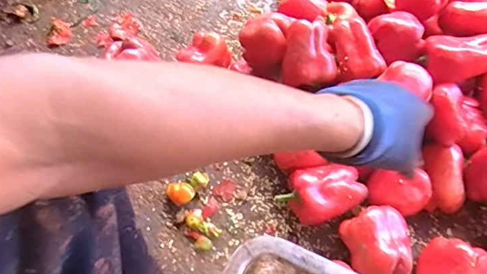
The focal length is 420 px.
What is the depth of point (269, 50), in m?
0.676
